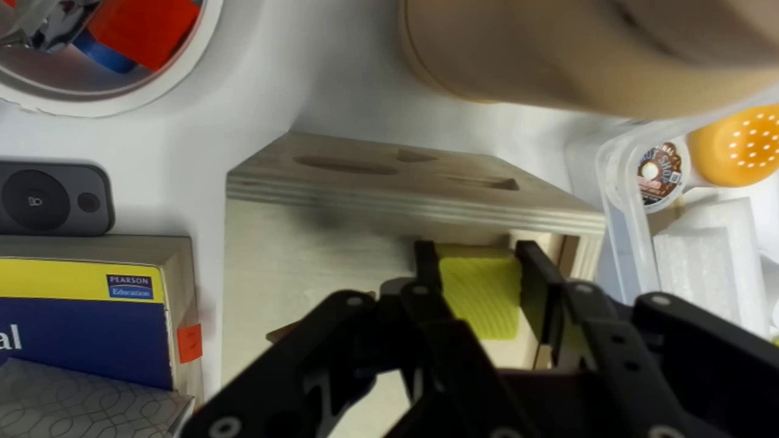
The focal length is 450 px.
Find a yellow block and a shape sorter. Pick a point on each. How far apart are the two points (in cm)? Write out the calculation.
Yellow block: pixel (481, 298), depth ≈ 15.9 cm
Shape sorter: pixel (292, 249), depth ≈ 16.7 cm
Difference across the image ≈ 7.1 cm
Depth difference = 16.7 - 15.9 = 0.8 cm
Total distance = √(difference across the image² + depth difference²) = √(7.1² + 0.8²) = 7.1 cm
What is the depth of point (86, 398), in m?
0.257
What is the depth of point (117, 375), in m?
0.279
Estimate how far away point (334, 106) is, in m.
0.285
